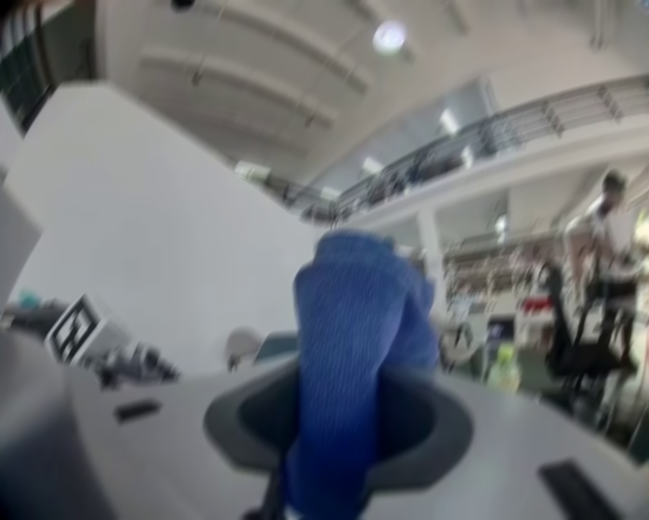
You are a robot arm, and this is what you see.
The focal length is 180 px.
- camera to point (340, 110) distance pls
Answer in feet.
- 15.0 ft.
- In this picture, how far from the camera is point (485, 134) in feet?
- 6.6 ft.
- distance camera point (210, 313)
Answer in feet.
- 5.0 ft.
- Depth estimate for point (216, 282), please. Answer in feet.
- 5.3 ft.
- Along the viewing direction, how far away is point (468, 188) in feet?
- 7.4 ft.
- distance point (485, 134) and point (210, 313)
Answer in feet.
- 14.8 ft.
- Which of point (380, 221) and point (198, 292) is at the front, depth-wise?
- Point (198, 292).
